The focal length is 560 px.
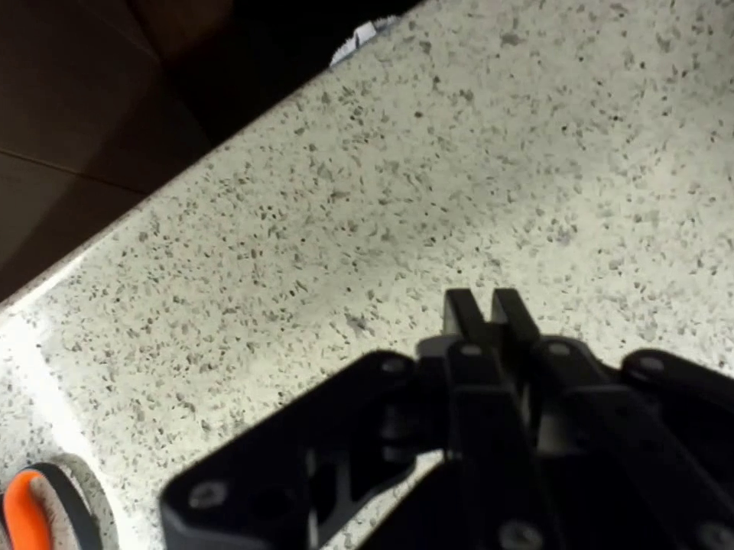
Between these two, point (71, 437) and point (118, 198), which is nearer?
point (71, 437)

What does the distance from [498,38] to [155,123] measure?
2.560ft

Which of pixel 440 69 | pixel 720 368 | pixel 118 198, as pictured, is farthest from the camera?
pixel 118 198

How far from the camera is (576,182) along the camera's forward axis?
26.3 centimetres

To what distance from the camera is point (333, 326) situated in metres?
0.28

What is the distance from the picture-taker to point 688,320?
0.25 m

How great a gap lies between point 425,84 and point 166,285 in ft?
0.56

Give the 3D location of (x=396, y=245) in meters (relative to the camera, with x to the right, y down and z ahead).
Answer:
(0.015, -0.015, 0.279)

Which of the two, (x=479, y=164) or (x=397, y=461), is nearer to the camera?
(x=397, y=461)

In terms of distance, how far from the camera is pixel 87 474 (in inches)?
12.19

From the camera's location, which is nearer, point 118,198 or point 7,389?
point 7,389

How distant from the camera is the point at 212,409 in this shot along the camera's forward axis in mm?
296

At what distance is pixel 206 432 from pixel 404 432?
0.20 m

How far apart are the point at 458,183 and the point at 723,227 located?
4.79 inches

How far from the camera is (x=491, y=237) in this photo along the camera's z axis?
0.27 meters

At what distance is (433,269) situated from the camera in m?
0.28

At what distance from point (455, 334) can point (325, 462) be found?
5.8 cm

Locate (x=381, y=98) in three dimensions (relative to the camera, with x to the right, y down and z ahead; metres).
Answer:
(0.007, -0.089, 0.284)

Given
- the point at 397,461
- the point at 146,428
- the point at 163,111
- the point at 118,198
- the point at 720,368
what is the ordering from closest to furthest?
the point at 397,461, the point at 720,368, the point at 146,428, the point at 118,198, the point at 163,111

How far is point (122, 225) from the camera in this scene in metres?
0.31

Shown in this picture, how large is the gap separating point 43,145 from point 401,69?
1.458 feet

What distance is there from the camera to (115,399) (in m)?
0.31

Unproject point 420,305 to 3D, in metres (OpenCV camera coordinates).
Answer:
(0.026, 0.015, 0.276)
